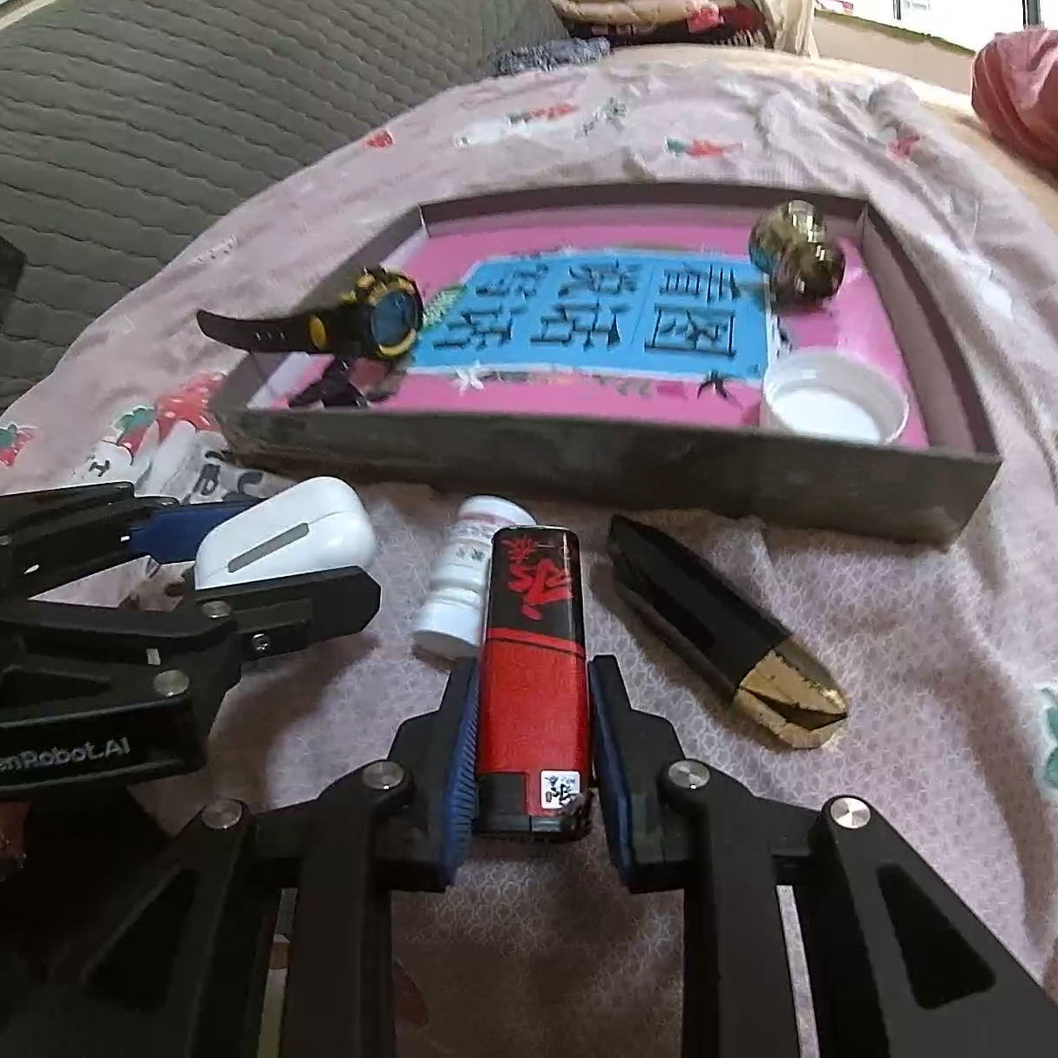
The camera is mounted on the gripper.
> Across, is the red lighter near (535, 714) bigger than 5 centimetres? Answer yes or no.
No
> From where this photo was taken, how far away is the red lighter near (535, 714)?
10.4 centimetres
